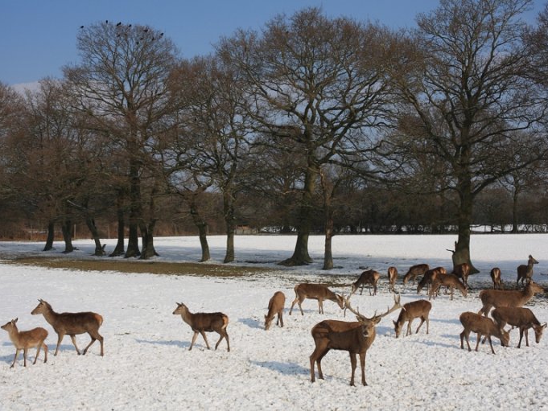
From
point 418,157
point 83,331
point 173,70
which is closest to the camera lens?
point 83,331

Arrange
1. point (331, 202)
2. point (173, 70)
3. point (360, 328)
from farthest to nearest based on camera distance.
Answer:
point (173, 70), point (331, 202), point (360, 328)

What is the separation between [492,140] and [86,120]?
28983 mm

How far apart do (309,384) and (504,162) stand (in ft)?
64.9

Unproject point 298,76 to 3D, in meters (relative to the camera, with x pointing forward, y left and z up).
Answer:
(31.45, -1.51, 7.79)

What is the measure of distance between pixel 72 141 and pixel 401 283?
3142cm

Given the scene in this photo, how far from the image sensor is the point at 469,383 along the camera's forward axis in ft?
30.3

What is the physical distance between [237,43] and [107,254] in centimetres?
2334

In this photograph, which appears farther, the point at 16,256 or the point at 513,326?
the point at 16,256

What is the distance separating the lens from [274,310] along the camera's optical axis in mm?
13556

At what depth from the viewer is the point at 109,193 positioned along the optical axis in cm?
4145

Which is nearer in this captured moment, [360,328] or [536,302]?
[360,328]

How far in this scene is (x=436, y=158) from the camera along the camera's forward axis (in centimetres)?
2770

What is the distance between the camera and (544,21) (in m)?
21.4

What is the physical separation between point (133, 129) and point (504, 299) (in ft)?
97.3

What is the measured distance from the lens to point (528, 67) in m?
22.1

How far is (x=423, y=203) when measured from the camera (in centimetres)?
3289

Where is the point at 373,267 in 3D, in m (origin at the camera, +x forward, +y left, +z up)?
(30.99, -5.96, -3.70)

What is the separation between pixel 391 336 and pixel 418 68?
1724 centimetres

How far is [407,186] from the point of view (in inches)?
1177

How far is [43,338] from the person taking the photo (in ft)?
34.2

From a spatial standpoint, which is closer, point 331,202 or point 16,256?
point 331,202

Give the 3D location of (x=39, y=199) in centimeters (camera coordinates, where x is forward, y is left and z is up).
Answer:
(4785, 2146, 59)
